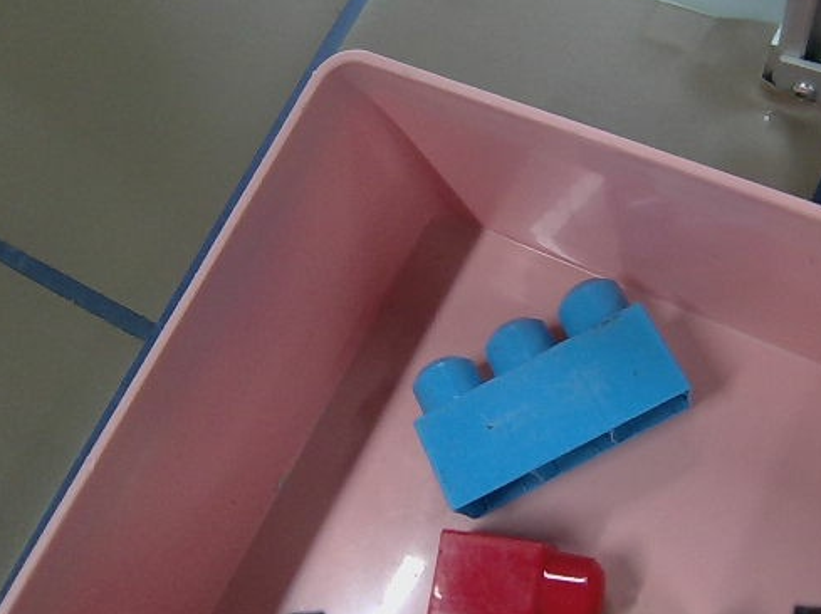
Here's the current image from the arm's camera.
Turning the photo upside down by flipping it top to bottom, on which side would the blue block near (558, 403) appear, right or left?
right

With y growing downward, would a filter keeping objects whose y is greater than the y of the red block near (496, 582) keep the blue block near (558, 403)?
no

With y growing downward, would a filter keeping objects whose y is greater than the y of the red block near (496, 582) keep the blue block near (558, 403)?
no

